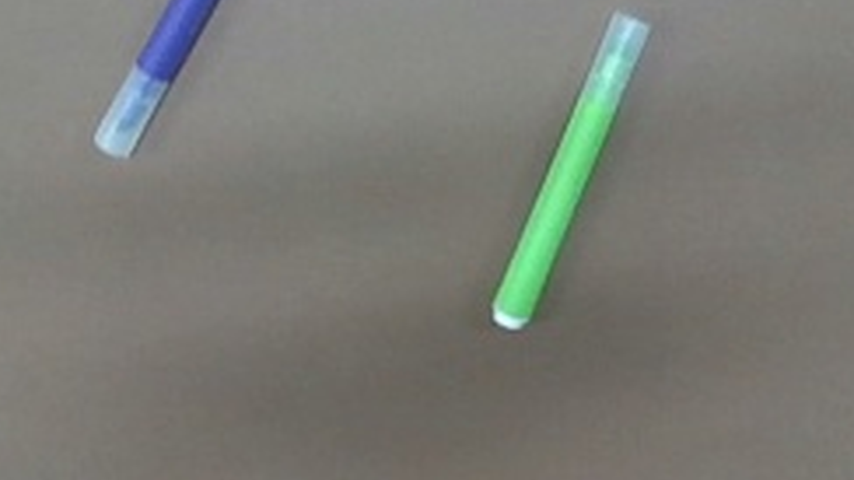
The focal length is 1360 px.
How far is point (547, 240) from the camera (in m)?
0.533
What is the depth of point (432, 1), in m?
0.523
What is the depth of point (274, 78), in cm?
53.0
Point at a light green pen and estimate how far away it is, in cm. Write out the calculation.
Position in the image: (621, 43)
Endpoints: (505, 328), (633, 17)
Apparent size = √((633 - 505)² + (328 - 17)²) = 336 px
Physical size ≈ 13.2 cm
Depth = focal length · physical size / apparent size = 1360 · 13.2 / 336 = 53.4 cm
